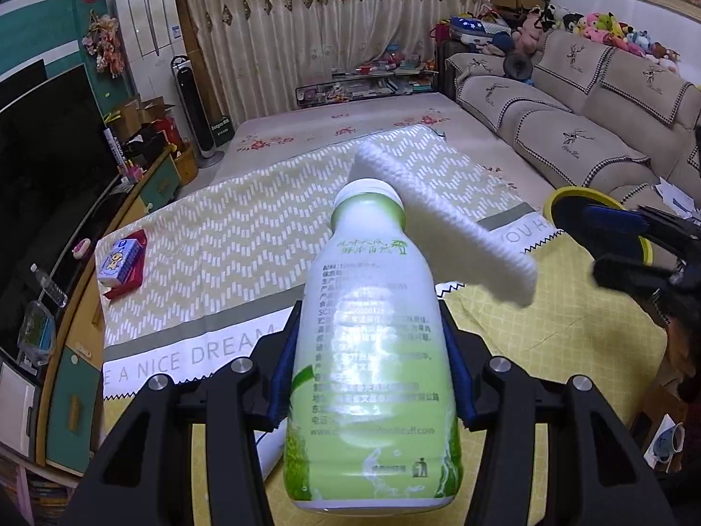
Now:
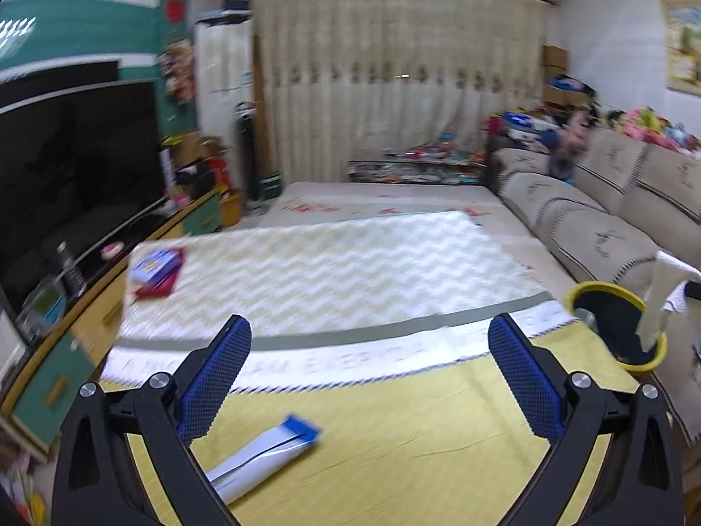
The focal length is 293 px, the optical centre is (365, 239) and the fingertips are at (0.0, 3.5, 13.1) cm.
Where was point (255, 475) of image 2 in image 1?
[271, 457]
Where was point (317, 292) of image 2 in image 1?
[286, 241]
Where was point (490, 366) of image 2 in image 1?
[476, 294]
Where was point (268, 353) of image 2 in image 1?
[250, 322]
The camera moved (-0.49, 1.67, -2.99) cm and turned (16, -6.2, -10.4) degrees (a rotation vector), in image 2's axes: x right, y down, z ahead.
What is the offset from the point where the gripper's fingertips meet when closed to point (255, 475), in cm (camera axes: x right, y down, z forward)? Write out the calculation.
In image 1: (271, 457)
Lens distortion: too large to triangulate
Depth by eye ~ 15.3 cm
Right of the camera ~ -8.3 cm
Down from the camera ~ 17.7 cm
Offset = (right, down, depth) - fingertips = (-8.3, 17.7, 15.3) - (0.0, 3.5, 13.1) = (-8.3, 14.2, 2.2) cm
If I closed now, would that point be between the fingertips? no
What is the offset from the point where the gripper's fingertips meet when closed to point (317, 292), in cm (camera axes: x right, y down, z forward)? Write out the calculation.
In image 1: (286, 241)
Lens distortion: too large to triangulate
Depth by eye ~ 38.8 cm
Right of the camera ~ -6.5 cm
Down from the camera ~ 7.2 cm
Offset = (right, down, depth) - fingertips = (-6.5, 7.2, 38.8) - (0.0, 3.5, 13.1) = (-6.5, 3.7, 25.7) cm
If I closed now, would that point be between the fingertips? no
